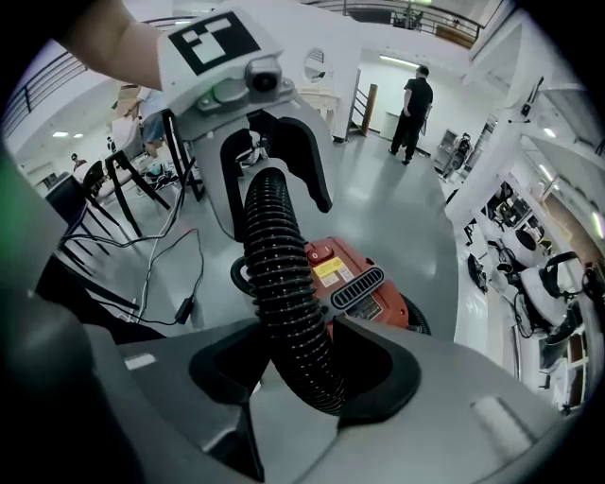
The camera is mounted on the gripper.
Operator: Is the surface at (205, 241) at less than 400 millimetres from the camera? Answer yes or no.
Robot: no
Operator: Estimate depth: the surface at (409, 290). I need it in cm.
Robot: It's 66.0 centimetres away.
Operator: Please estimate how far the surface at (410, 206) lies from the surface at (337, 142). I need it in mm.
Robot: ~1818 millimetres
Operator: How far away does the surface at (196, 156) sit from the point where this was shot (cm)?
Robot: About 8.4 centimetres.
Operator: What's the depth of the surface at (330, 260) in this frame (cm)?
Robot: It's roughly 27.5 centimetres from the lens.
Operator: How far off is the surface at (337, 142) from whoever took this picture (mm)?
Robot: Looks like 2149 millimetres.
